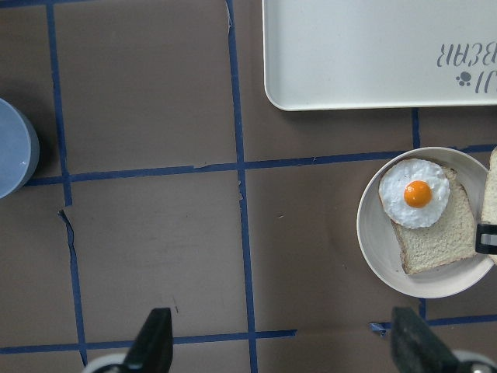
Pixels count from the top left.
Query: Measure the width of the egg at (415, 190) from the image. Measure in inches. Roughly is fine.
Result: My estimate is 4 in.
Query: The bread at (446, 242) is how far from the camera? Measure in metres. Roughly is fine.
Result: Approximately 0.47 m.
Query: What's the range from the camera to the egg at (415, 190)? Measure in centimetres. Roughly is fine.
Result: I'd say 45 cm.
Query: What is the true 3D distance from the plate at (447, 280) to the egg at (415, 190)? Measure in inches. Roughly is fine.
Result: Looks like 5 in.
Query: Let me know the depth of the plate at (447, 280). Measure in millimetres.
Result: The depth is 483 mm.
